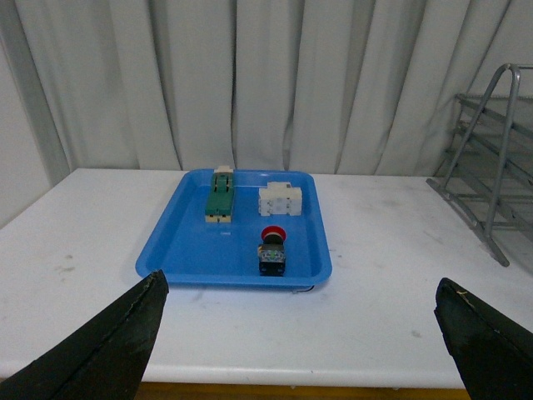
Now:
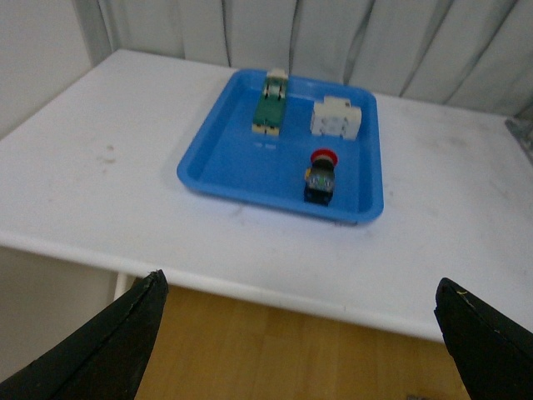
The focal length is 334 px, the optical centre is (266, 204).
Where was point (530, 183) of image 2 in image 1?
[459, 227]
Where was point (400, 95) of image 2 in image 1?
[335, 172]
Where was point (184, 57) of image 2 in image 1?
[139, 167]
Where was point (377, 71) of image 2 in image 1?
[310, 155]
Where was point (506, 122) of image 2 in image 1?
[427, 181]
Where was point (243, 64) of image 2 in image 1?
[193, 166]
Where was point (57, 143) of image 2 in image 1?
[14, 260]
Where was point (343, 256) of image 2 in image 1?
[304, 321]
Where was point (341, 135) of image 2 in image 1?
[287, 213]
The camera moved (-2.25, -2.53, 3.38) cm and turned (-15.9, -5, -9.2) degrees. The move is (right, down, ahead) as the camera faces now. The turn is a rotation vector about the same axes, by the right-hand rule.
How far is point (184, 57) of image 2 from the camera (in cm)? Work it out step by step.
Same point in image 1: (139, 167)
Lens distortion: small
With the camera's turn undone = (139, 167) rotated by (15.9, 5, 9.2) degrees = (178, 51)
Disparity in x = 178 - 184 = -6 px, too small to triangulate
Estimated depth ~ 67.1 cm
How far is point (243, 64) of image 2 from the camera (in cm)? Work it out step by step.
Same point in image 1: (193, 166)
Lens distortion: small
With the camera's turn undone = (193, 166) rotated by (15.9, 5, 9.2) degrees = (234, 58)
Disparity in x = 234 - 243 = -9 px, too small to triangulate
Estimated depth ~ 65.2 cm
